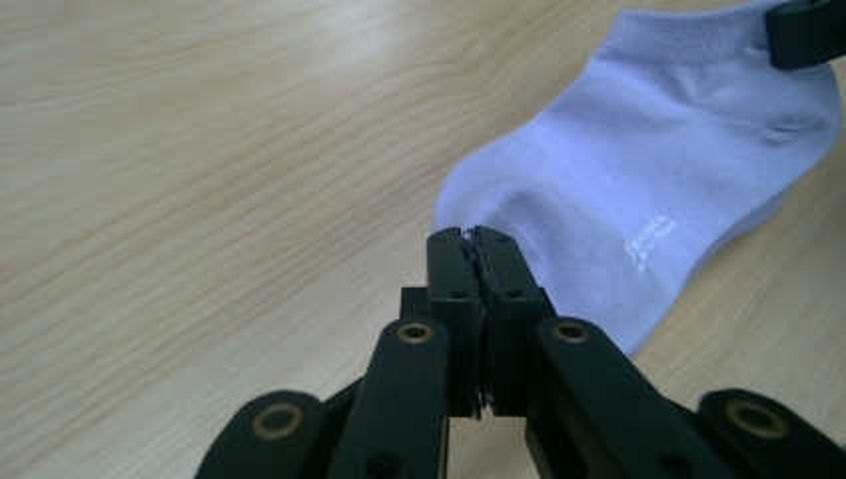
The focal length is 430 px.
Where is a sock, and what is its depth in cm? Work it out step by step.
Location: (653, 164)
Opposite edges: (573, 83), (728, 238)
Span in pixels = √((728 - 573)² + (238 - 83)²) = 219 px
True span ≈ 8.3 cm
Distance = focal length × true span / span in pixels = 430 × 8.3 / 219 = 16.3 cm
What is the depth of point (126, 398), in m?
0.16
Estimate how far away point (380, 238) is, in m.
0.20
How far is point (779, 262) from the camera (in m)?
0.21
